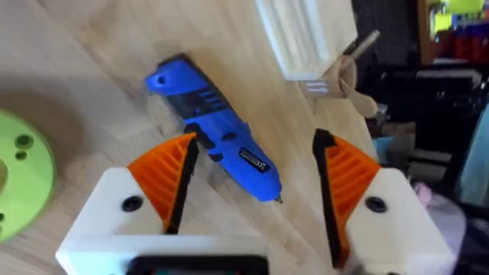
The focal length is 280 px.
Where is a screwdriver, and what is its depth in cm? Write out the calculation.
Location: (215, 127)
Edges: (203, 146), (237, 116)
Size in pixels = √((237 − 203)² + (146 − 116)²) = 45 px
True size ≈ 4.4 cm
Distance = focal length × true size / size in pixels = 280 × 4.4 / 45 = 27.4 cm
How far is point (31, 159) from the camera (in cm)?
19.2
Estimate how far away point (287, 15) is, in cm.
34.7
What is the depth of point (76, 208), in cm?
23.1
